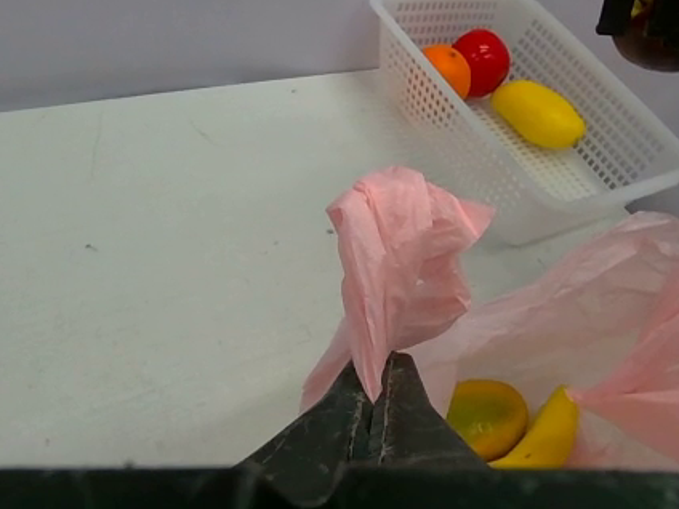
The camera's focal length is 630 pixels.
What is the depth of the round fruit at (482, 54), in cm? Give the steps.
Actual span ~ 7.5 cm
Edge pixels: (474, 29), (494, 90)
Apparent span = sqrt((494 - 474)**2 + (90 - 29)**2) = 64 px
Depth = focal length * actual span / apparent span = 630 * 7.5 / 64 = 73.8 cm
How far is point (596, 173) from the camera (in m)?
0.783
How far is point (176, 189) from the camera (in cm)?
56.6
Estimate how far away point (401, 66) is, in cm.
68.2
